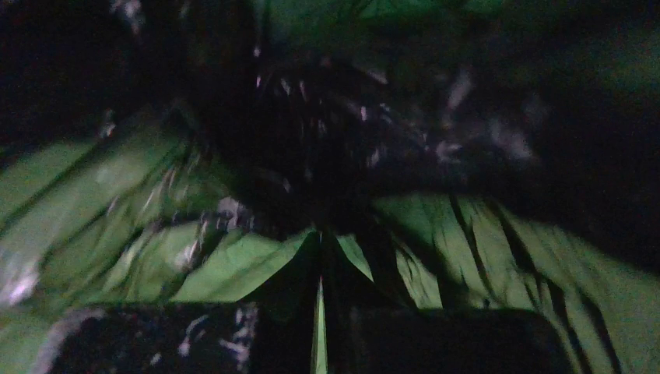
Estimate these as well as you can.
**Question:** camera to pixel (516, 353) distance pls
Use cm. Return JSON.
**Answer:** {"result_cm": 3.0}

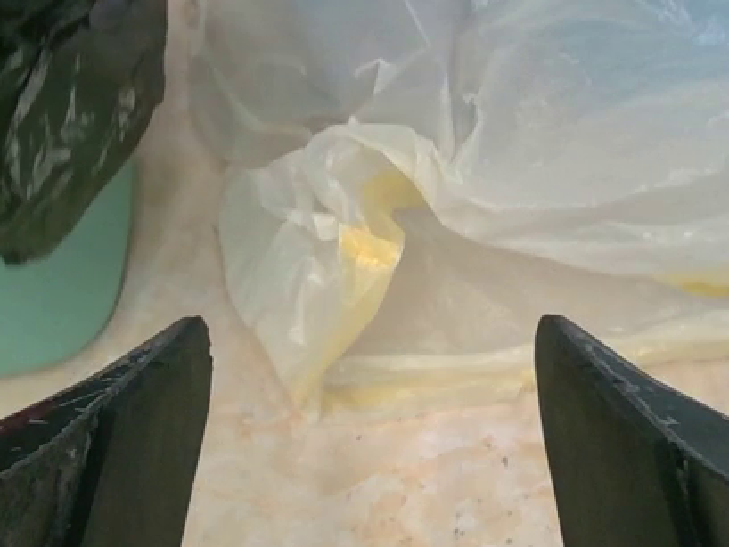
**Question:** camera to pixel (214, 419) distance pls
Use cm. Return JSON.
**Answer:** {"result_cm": 40.7}

